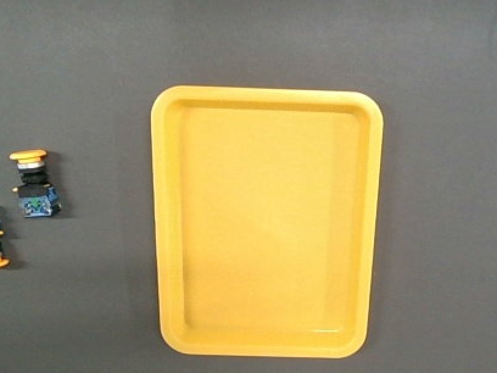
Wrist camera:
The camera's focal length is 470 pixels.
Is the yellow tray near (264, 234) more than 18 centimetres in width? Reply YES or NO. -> YES
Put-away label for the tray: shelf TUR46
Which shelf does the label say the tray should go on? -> The label says the tray should go on shelf TUR46.
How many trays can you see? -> There is one tray.
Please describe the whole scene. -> An empty yellow tray with rounded corners lies on a plain dark grey surface. To its left is a small object with an orange top and a black and blue body, and part of another small object shows at the left edge of the photo.
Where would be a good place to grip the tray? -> By its raised rim.
